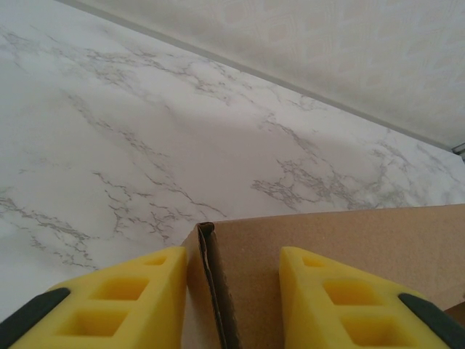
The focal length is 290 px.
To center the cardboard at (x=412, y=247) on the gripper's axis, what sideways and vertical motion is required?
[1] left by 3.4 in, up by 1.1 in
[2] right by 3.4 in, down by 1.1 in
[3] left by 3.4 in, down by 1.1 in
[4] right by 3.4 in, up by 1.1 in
2
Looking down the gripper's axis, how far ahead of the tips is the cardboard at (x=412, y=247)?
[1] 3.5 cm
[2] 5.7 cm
1
